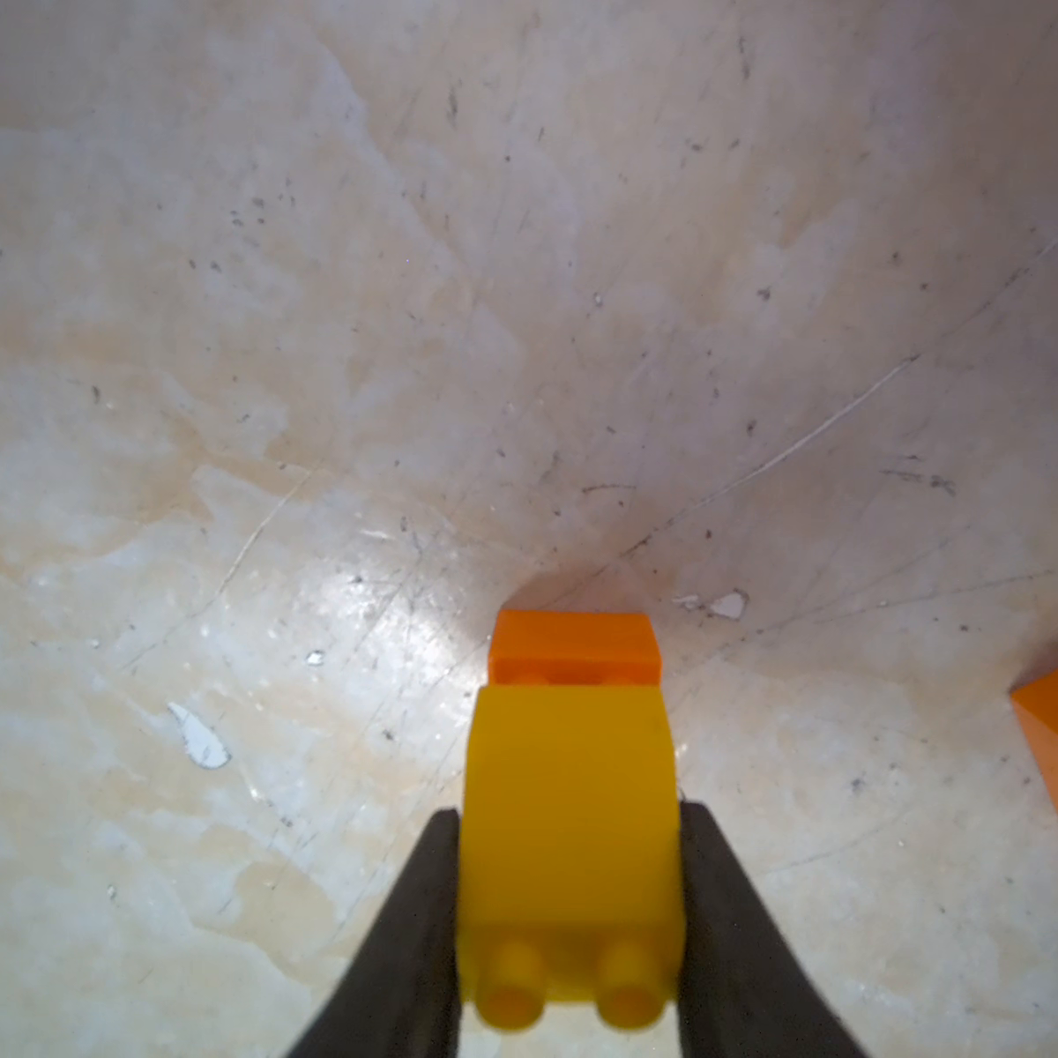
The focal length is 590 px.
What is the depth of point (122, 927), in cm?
14.3
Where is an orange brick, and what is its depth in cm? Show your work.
Position in the image: (570, 642)
Edges: (491, 647), (659, 649)
Size in pixels = sqrt((659 - 491)^2 + (649 - 647)^2) = 168 px
Real size ≈ 3.2 cm
Depth = focal length * real size / size in pixels = 590 * 3.2 / 168 = 11.2 cm
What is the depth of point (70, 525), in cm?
11.9
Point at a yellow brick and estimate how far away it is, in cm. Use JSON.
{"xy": [568, 823], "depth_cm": 8.3}
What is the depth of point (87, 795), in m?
0.134
